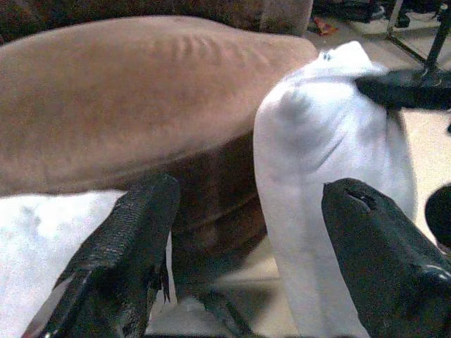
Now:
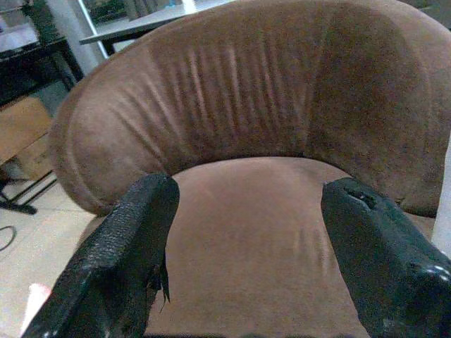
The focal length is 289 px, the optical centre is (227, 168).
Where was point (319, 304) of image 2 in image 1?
[176, 81]
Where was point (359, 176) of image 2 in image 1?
[224, 11]
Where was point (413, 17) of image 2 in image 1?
out of view
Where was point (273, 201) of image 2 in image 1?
[133, 30]
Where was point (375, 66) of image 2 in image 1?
out of view
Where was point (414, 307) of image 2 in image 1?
on the gripper
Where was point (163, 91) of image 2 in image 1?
out of view
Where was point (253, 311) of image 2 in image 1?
[102, 96]
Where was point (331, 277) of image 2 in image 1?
[190, 63]
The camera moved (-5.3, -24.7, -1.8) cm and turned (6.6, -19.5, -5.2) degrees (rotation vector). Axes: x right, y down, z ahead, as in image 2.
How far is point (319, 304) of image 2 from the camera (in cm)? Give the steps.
In image 1: (176, 81)
Lens distortion: small
With the camera's turn undone = (176, 81) rotated by (-6.6, 19.5, 5.2) degrees = (282, 117)
Disparity in y = 117 - 304 = -187 px
Pixels from centre = 117 - 168 = -51 px
Depth = (focal length · move down - pixels from centre · move ahead) / disparity = (289 · (-24.7) - (-51) · (-1.8)) / (-187) = (-7138.3 - 91.8) / (-187) = -7230.1 / (-187) = 38.7 cm
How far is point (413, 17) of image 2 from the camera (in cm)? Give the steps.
In image 1: out of view, so can't triangulate
Depth by eye ≈ 47.9 cm
